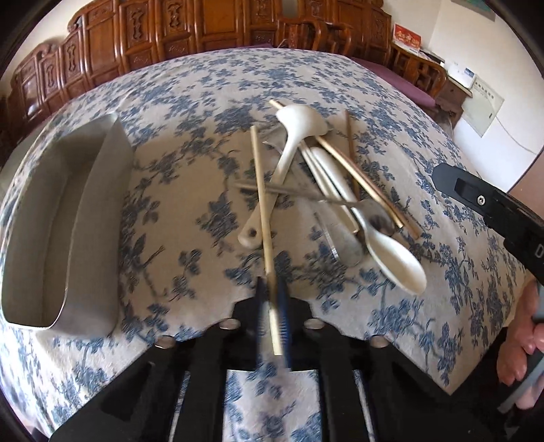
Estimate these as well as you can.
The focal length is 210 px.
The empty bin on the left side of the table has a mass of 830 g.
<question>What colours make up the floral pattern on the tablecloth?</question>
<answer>Blue and white</answer>
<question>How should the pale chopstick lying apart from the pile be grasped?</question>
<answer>It should be gripped gently near its middle, with the jaws closing across its narrow width.</answer>
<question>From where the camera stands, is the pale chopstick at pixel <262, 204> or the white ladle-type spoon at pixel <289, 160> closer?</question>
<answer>pale chopstick</answer>
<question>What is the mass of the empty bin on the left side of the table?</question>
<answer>The mass of the empty bin is 830 g.</answer>
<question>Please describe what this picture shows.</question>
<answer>A dark gripper reaches over a table with a floral cloth, on which spoons, chopsticks and other utensils lie beside an empty grey bin, with carved wooden furniture behind.</answer>
